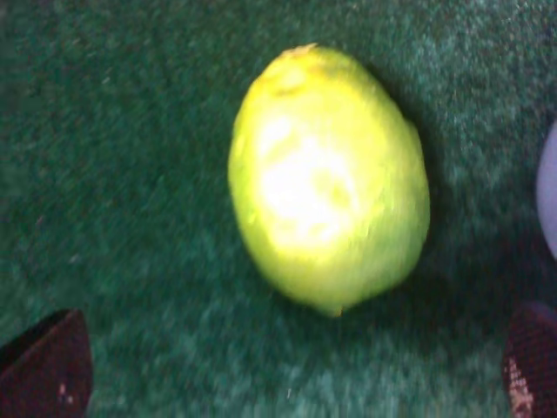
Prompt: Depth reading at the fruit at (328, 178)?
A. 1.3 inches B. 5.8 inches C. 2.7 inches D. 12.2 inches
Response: B. 5.8 inches

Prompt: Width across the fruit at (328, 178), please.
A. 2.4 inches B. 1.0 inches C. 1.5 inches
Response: A. 2.4 inches

